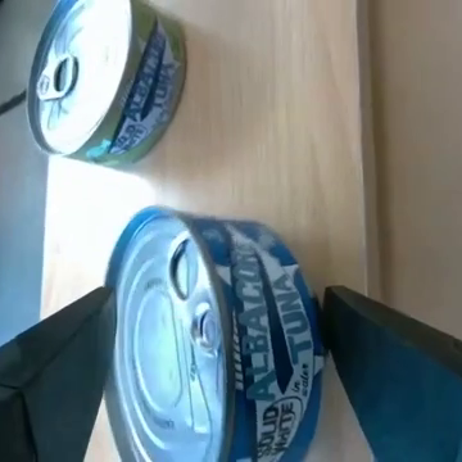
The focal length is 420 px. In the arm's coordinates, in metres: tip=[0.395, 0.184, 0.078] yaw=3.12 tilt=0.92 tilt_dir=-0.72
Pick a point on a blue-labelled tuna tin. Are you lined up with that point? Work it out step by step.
Blue-labelled tuna tin: pixel (223, 347)
Where the gripper would land, going straight down: (225, 307)
Offset right in the image: about 0.014 m
Offset up in the image: about -0.009 m
Image right, in the arm's axes = (cos(yaw), sin(yaw)) = (cos(3.12), sin(3.12)) = (-1.000, 0.022)
Image up, in the arm's axes = (-sin(yaw), cos(yaw)) = (-0.022, -1.000)
Move = offset right * image right + offset up * image up = 0.014 * (-1.000, 0.022) + (-0.009) * (-0.022, -1.000) = (-0.014, 0.009) m
Target = tip + move = (0.395, 0.184) + (-0.014, 0.009) = (0.381, 0.193) m
Length of the move = sqrt((-0.014)^2 + 0.009^2) = 0.017 m
Lined up (within 0.02 m)? 0.017 < 0.02, so yes
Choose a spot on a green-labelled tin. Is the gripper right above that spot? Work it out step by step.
Green-labelled tin: pixel (111, 77)
Where the gripper would land, going straight down: (225, 307)
Offset right in the image: about -0.059 m
Offset up in the image: about 0.094 m
Image right, in the arm's axes = (cos(yaw), sin(yaw)) = (cos(3.12), sin(3.12)) = (-1.000, 0.022)
Image up, in the arm's axes = (-sin(yaw), cos(yaw)) = (-0.022, -1.000)
Move = offset right * image right + offset up * image up = -0.059 * (-1.000, 0.022) + 0.094 * (-0.022, -1.000) = (0.057, -0.095) m
Target = tip + move = (0.395, 0.184) + (0.057, -0.095) = (0.452, 0.089) m
Length of the move = sqrt(0.057^2 + (-0.095)^2) = 0.111 m
Lined up (within 0.02 m)? 0.111 >= 0.02, so no
